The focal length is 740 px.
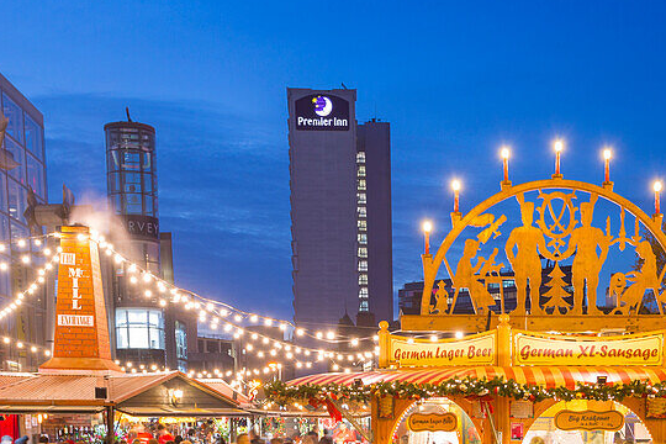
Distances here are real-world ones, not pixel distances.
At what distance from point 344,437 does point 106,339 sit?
15621 millimetres

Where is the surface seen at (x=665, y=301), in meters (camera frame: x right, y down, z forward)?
(5.47, 1.30, 11.57)

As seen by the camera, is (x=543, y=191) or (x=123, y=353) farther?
(x=123, y=353)

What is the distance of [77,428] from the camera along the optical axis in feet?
87.1

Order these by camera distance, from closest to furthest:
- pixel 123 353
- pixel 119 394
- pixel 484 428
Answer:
pixel 484 428 < pixel 119 394 < pixel 123 353

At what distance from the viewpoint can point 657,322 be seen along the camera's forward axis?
1115 cm

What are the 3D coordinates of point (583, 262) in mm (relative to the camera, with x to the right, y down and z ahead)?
(3919, 620, 11180)

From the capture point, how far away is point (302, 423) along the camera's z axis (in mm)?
36035

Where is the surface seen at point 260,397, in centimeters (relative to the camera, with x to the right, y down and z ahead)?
(-116, 291, 1227)

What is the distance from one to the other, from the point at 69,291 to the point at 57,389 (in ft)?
7.46

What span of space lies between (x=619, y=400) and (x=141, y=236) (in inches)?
2886

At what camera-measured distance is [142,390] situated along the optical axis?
1665 centimetres

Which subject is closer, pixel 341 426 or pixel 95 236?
pixel 95 236

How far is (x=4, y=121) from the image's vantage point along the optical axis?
23.9m

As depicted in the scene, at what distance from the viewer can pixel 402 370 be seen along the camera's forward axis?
1141cm

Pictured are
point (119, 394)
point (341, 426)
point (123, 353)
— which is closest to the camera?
point (119, 394)

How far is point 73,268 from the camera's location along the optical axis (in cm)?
1813

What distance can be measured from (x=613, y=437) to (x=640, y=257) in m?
3.71

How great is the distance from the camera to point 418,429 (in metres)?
11.0

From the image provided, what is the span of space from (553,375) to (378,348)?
3266mm

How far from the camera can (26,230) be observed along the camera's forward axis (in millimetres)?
50778

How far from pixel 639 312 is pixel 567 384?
3.29 m

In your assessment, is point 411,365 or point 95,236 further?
point 95,236
